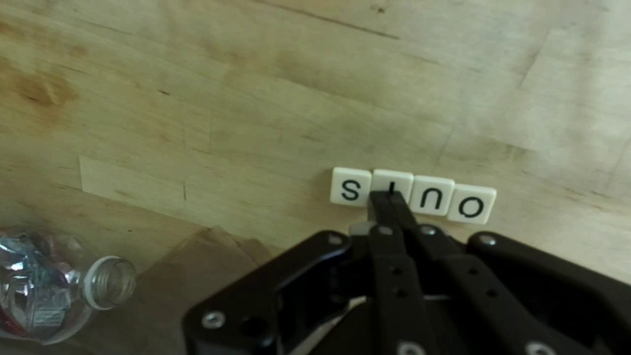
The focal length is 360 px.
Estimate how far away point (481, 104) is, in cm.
14.9
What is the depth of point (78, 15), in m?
0.15
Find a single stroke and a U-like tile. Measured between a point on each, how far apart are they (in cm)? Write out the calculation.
Single stroke: pixel (392, 178), depth ≈ 16.8 cm
U-like tile: pixel (432, 195), depth ≈ 16.8 cm
Difference across the image ≈ 2.0 cm
Depth difference = 16.8 - 16.8 = 0.0 cm
Distance = sqrt(difference across the image^2 + depth difference^2) = sqrt(2.0^2 + 0.0^2) = 2.0 cm
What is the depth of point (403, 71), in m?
0.15
